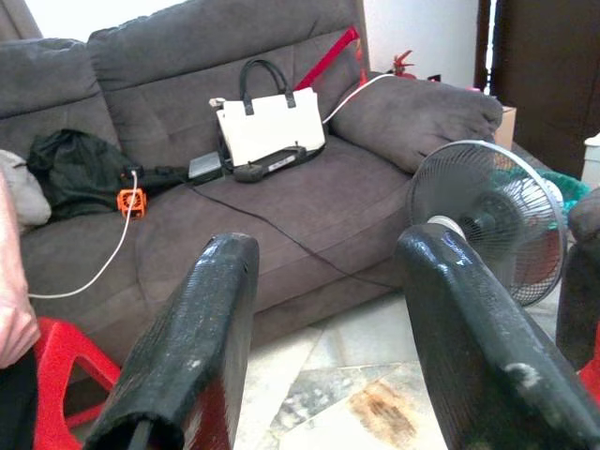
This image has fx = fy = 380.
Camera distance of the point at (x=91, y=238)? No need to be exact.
0.92 m

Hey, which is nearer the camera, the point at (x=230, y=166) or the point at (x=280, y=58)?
The point at (x=230, y=166)

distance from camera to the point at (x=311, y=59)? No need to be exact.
1.22 m

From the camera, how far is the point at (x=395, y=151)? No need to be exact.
0.93 m

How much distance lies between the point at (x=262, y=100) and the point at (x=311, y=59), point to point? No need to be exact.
0.27 m

